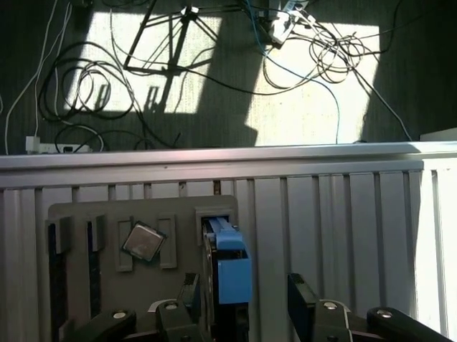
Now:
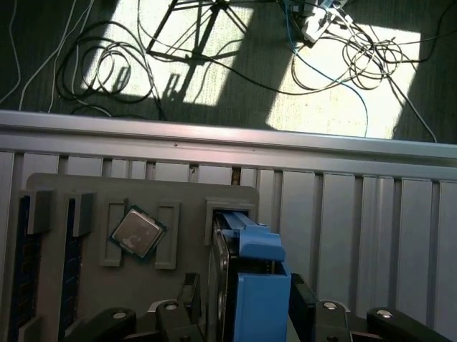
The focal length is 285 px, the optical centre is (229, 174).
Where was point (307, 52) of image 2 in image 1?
[276, 53]
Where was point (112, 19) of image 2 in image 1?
[87, 40]
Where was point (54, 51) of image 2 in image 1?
[33, 76]
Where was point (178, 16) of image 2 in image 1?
[150, 31]
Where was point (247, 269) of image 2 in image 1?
[223, 257]
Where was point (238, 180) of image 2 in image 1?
[219, 190]
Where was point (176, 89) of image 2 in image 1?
[157, 101]
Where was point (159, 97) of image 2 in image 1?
[141, 110]
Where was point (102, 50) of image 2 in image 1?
[80, 70]
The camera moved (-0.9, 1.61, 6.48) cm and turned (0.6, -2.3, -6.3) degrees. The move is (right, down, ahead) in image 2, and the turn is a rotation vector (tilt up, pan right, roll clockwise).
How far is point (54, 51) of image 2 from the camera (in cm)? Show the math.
Match in image 1: (33, 76)
Lens distortion: small
With the camera's turn undone = (33, 76) rotated by (-0.6, 2.3, 6.3) degrees = (61, 62)
Shift in y = 62 - 51 = 11 px
Pixels from centre = 62 - 174 = -112 px
Depth = (focal length * move down - pixels from centre * move ahead) / shift = (285 * 1.61 - (-112) * 6.48) / 11 = (458.85 - (-725.76)) / 11 = 1184.61 / 11 = 107.7 cm
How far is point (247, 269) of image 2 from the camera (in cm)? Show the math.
Match in image 1: (223, 257)
Lens distortion: small
With the camera's turn undone = (223, 257) rotated by (-0.6, 2.3, 6.3) degrees = (225, 260)
Shift in x = 225 - 247 = -22 px
Pixels from centre = 225 - 229 = -4 px
Depth = (focal length * move right - pixels from centre * move ahead) / shift = (285 * (-0.9) - (-4) * 6.48) / (-22) = (-256.5 - (-25.92)) / (-22) = -230.58 / (-22) = 10.5 cm
